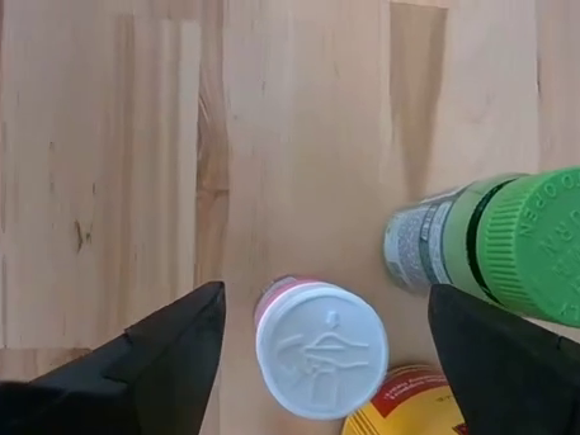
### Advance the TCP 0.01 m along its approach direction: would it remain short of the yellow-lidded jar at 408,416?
yes

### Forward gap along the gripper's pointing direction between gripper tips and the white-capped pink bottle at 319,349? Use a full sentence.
Measured along the approach axis, the fingertips are short of the white-capped pink bottle at 319,349 by 0.006 m.

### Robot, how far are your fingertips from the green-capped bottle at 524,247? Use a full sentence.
Right now, the green-capped bottle at 524,247 is 0.052 m from the gripper tips.

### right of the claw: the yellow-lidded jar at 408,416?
yes

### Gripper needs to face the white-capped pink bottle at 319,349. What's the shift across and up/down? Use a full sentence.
To line the gripper up with the white-capped pink bottle at 319,349, it should move 0.004 m to the left and 0.019 m down.

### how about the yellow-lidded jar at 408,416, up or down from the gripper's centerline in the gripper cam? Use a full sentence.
As shown by the wrist cam, the gripper reaches the yellow-lidded jar at 408,416 in aim by moving down.

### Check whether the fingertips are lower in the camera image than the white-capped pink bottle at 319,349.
No.

